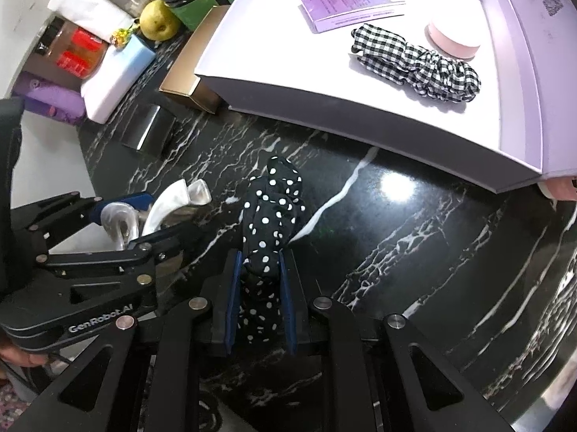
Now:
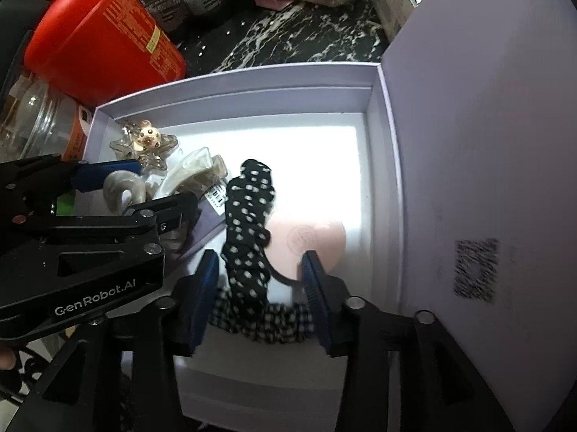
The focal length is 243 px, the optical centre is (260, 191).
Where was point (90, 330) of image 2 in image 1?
on the gripper
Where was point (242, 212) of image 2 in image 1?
moved
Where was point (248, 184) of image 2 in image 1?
moved
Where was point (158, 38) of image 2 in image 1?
out of view
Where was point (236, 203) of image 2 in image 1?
moved
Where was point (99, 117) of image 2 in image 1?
out of view
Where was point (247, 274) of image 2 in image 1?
moved
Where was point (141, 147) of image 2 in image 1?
out of view
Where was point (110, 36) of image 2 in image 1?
out of view
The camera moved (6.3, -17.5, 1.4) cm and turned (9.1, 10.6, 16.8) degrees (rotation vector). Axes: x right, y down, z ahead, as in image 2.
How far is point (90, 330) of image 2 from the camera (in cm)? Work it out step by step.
In image 1: it moves with the camera, so can't triangulate
Depth ≈ 5.6 cm
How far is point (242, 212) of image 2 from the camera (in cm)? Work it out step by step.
In image 1: it moved, so can't triangulate
Depth ≈ 13.8 cm
